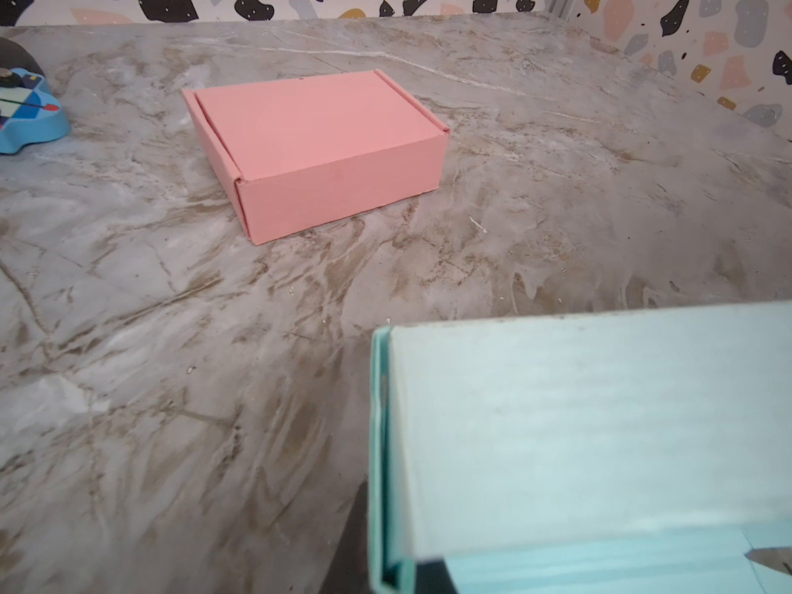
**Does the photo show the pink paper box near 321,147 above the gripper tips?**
Yes.

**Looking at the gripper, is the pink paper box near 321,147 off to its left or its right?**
Left, no doubt.

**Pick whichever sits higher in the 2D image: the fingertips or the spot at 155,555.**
In the 2D image, the fingertips appear higher than the spot at 155,555.

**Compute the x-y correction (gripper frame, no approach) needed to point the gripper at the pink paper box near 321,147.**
Shift 3.8cm to the left and 8.0cm up.

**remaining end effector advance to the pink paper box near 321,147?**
Close to 16.6cm.

